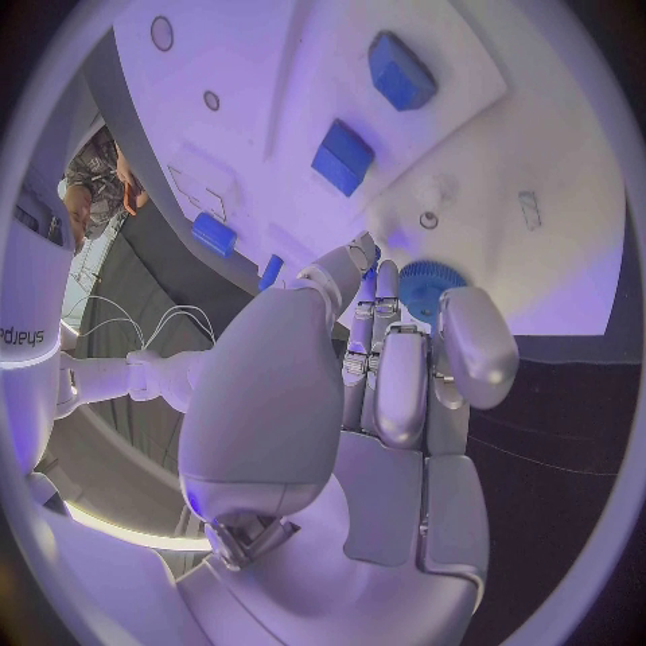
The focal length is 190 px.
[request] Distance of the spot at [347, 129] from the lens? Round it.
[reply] 6 cm
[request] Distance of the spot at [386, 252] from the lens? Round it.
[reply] 13 cm
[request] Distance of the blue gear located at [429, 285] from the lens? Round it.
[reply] 12 cm
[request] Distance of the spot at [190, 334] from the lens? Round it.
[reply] 110 cm
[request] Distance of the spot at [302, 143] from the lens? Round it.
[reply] 8 cm
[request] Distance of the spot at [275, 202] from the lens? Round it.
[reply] 14 cm
